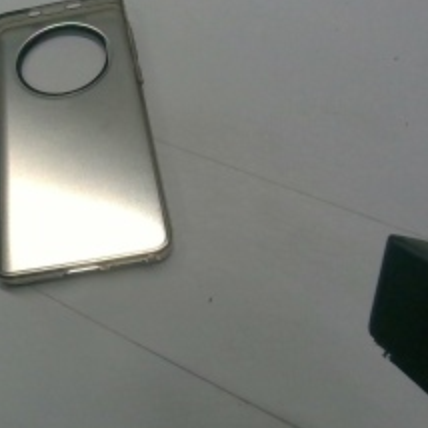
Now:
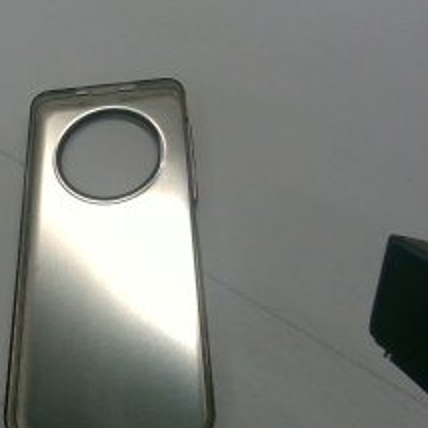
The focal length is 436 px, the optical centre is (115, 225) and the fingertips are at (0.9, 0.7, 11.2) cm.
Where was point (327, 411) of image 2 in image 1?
[266, 223]
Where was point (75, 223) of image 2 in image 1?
[38, 114]
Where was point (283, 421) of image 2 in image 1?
[230, 234]
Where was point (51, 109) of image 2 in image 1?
[7, 30]
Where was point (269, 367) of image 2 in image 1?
[215, 197]
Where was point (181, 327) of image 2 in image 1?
[137, 177]
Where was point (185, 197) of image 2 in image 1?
[131, 83]
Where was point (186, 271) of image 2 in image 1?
[136, 137]
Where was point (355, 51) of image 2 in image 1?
out of view
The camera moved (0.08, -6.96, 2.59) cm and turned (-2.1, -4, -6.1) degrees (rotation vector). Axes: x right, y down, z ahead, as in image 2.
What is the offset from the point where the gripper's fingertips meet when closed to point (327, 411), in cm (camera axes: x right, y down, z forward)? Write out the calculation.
In image 1: (266, 223)
Lens distortion: small
Corrected for the turn = (266, 223) rotated by (2.1, 4, 6.1) degrees = (301, 225)
Parallax in y = 225 - 411 = -186 px
Pixels from centre = 225 - 225 = 0 px
Depth = (focal length · move down - pixels from centre · move ahead) / parallax = (436 · (-6.96) - 0 · 2.59) / (-186) = (-3034.56 - 0) / (-186) = -3034.56 / (-186) = 16.3 cm
Right of the camera = (x - centre x) · depth / focal length = (327 - 115) · 16.3 / 436 = 7.9 cm
Down from the camera = (y - centre y) · depth / focal length = (411 - 225) · 16.3 / 436 = 7.0 cm
Offset = (right, down, depth) - fingertips = (7.9, 7.0, 16.3) - (0.9, 0.7, 11.2) = (7.0, 6.3, 5.1) cm
Would the fingertips close on that exact spot? no
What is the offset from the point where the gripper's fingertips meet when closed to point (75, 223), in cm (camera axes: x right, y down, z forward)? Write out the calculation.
In image 1: (38, 114)
Lens distortion: small
Corrected for the turn = (38, 114) rotated by (2.1, 4, 6.1) degrees = (81, 92)
Parallax in y = 92 - 223 = -131 px
Pixels from centre = 92 - 225 = -133 px
Depth = (focal length · move down - pixels from centre · move ahead) / parallax = (436 · (-6.96) - (-133) · 2.59) / (-131) = (-3034.56 - (-344.47)) / (-131) = -2690.09 / (-131) = 20.5 cm
Right of the camera = (x - centre x) · depth / focal length = (75 - 115) · 20.5 / 436 = -1.9 cm
Down from the camera = (y - centre y) · depth / focal length = (223 - 225) · 20.5 / 436 = -0.1 cm
Offset = (right, down, depth) - fingertips = (-1.9, -0.1, 20.5) - (0.9, 0.7, 11.2) = (-2.8, -0.8, 9.3) cm
Would the fingertips close on that exact spot? no
